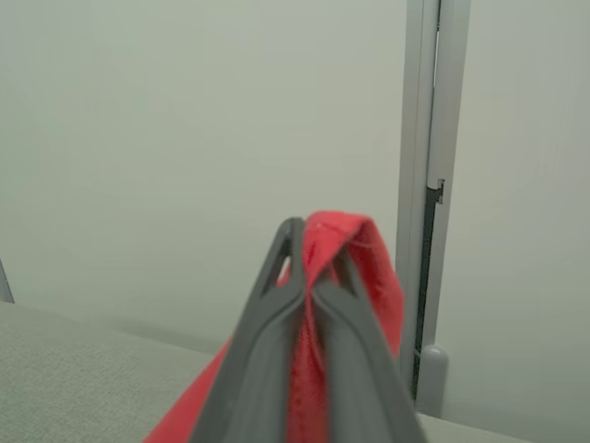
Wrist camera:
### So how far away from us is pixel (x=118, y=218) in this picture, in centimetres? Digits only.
80.5

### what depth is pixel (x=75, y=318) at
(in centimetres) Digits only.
99.1

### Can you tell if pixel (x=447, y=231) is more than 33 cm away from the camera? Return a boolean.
true

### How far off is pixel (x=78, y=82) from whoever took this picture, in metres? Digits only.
0.718

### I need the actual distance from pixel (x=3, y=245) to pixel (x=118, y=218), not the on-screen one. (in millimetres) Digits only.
414

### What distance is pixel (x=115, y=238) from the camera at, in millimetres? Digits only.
830

